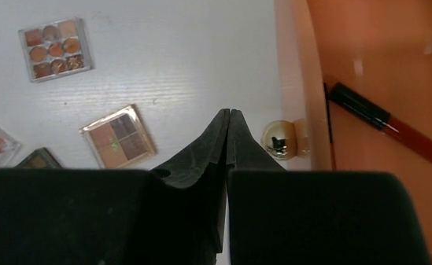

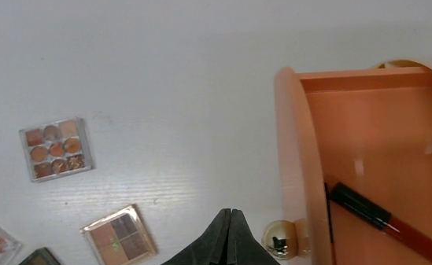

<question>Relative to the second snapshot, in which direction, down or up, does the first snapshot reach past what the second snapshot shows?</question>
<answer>down</answer>
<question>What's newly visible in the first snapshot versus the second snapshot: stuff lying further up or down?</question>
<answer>down</answer>
